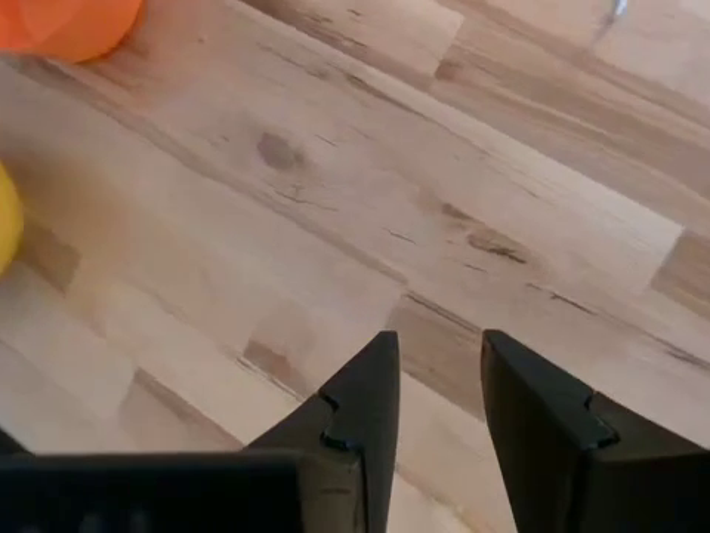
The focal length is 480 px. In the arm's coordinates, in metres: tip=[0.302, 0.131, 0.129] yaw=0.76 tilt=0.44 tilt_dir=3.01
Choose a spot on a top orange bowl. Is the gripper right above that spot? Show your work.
Top orange bowl: pixel (70, 30)
Going straight down, the gripper lands at: (499, 297)
Offset right in the picture ≈ -0.225 m
Offset up in the picture ≈ 0.142 m
Picture right, in the arm's axes = (cos(yaw), sin(yaw)) = (cos(0.76), sin(0.76)) = (0.725, 0.689)
Picture up, in the arm's axes = (-sin(yaw), cos(yaw)) = (-0.689, 0.725)
Move = offset right * picture right + offset up * picture up = -0.225 * (0.725, 0.689) + 0.142 * (-0.689, 0.725) = (-0.261, -0.052) m
Target = tip + move = (0.302, 0.131) + (-0.261, -0.052) = (0.041, 0.079) m
Distance to move = sqrt((-0.261)^2 + (-0.052)^2) = 0.266 m
Lined up (within 0.02 m)? 0.266 >= 0.02, so no
